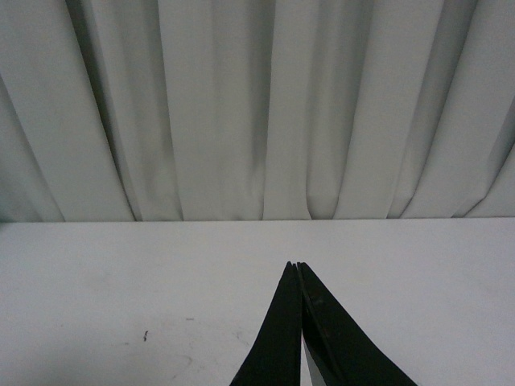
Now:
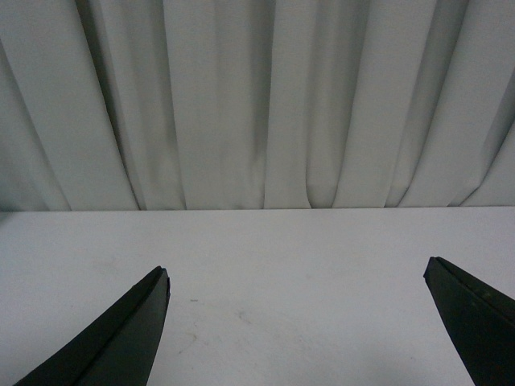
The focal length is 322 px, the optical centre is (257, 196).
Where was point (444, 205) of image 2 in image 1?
[448, 216]
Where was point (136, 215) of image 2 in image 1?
[131, 227]
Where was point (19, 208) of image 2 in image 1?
[11, 219]
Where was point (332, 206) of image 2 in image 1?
[333, 217]
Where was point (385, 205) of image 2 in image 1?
[387, 216]
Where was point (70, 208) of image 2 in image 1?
[64, 219]
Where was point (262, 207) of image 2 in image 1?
[261, 218]
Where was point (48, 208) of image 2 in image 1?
[41, 219]
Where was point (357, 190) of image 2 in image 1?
[359, 201]
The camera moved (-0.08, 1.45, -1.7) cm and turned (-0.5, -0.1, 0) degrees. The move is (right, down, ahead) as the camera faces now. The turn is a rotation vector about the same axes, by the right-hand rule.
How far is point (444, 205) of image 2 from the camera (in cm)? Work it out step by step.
Same point in image 1: (448, 216)
Lens distortion: small
Without the rotation = (448, 216) rotated by (0.5, 0.1, 0) degrees = (449, 213)
Parallax in y = 213 − 205 = 8 px, too small to triangulate
Depth by eye ≈ 61.3 cm
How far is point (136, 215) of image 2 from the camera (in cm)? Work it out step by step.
Same point in image 1: (131, 227)
Lens distortion: small
Without the rotation = (131, 227) rotated by (0.5, 0.1, 0) degrees = (132, 224)
Parallax in y = 224 − 215 = 9 px, too small to triangulate
Depth by eye ≈ 60.4 cm
